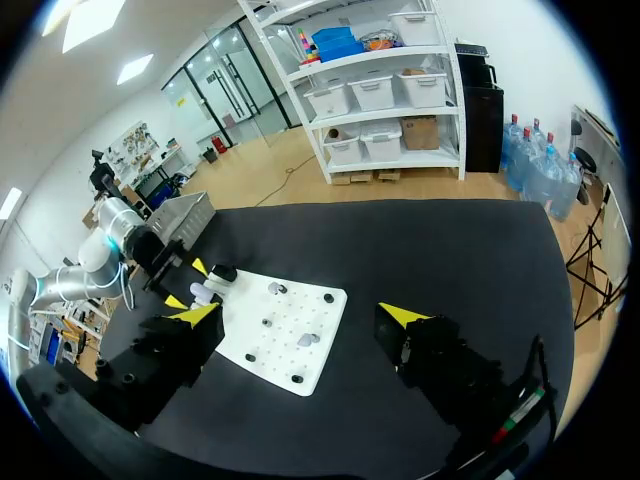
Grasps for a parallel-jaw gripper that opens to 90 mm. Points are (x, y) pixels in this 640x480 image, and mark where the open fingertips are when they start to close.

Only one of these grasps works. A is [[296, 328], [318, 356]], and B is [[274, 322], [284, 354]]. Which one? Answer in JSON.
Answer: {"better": "A", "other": "misses"}

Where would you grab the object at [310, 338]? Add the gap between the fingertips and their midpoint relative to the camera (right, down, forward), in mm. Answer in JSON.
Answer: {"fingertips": [[297, 334], [319, 346]], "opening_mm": 36, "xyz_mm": [1, 140, 253]}

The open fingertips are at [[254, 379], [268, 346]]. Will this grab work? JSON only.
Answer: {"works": false, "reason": "misses"}

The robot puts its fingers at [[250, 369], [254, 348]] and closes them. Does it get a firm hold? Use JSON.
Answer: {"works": true}

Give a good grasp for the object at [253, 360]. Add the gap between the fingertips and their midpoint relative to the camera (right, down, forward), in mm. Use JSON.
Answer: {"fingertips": [[249, 368], [254, 348]], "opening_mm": 32, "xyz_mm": [-80, 183, 262]}

